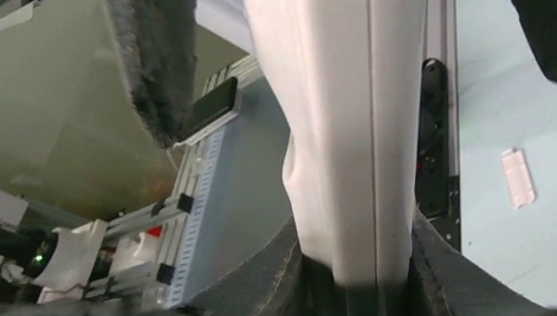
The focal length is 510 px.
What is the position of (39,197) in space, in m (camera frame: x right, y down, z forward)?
(-0.984, 0.163, 2.314)

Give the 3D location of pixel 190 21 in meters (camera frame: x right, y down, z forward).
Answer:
(-0.015, -0.024, 0.092)

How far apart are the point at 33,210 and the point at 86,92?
807 mm

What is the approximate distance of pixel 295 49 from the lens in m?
0.069

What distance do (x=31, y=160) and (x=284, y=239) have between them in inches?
85.99

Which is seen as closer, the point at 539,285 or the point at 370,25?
the point at 370,25

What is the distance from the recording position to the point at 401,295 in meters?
0.100

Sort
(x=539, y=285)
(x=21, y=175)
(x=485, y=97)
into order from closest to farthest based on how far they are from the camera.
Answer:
(x=539, y=285)
(x=485, y=97)
(x=21, y=175)

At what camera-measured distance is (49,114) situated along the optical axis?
6.125 ft

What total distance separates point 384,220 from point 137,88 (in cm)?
4.4

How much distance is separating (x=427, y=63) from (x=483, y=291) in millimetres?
535

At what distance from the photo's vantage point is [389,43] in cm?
6.5

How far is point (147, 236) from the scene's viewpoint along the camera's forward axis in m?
0.930

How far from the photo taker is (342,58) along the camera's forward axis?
67 millimetres

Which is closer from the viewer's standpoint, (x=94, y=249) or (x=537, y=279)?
(x=537, y=279)

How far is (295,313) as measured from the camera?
8.5 cm

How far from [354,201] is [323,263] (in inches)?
0.80

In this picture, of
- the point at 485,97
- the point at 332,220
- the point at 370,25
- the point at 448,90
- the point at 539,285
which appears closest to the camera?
the point at 370,25

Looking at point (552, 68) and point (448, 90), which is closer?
point (552, 68)

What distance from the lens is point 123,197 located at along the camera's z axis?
2.219m

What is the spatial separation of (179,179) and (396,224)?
92.0 centimetres

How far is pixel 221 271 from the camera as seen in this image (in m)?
0.747

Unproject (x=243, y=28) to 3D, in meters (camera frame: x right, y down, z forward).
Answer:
(-0.029, -0.110, 0.443)
